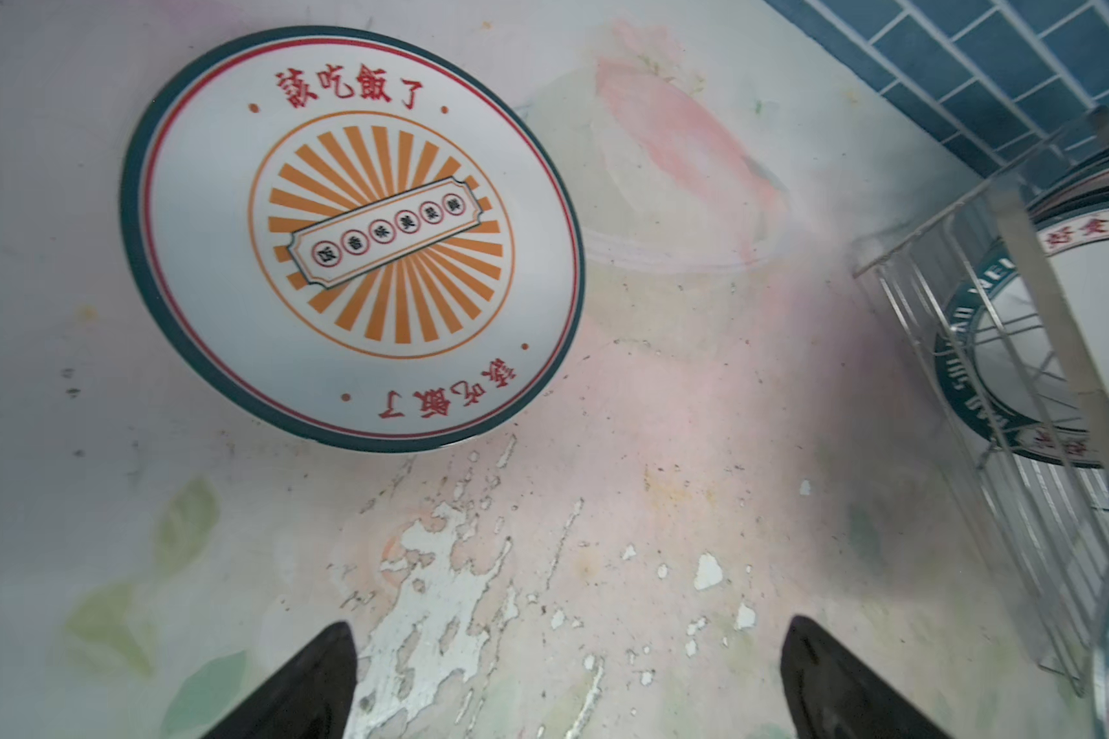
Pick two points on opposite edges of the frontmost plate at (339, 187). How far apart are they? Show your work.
Physical size ≈ 18.2 cm
Edge pixels: (262, 417), (441, 59)
Apparent size = √((441 - 262)² + (417 - 59)²) = 400 px
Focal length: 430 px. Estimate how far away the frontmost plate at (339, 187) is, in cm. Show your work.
Distance = focal length · physical size / apparent size = 430 · 18.2 / 400 = 19.6 cm
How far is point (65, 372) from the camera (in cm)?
15.0
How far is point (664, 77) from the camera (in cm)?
31.3
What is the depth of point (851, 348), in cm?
34.9
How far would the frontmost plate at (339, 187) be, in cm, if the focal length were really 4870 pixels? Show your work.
Distance = focal length · physical size / apparent size = 4870 · 18.2 / 400 = 221.6 cm
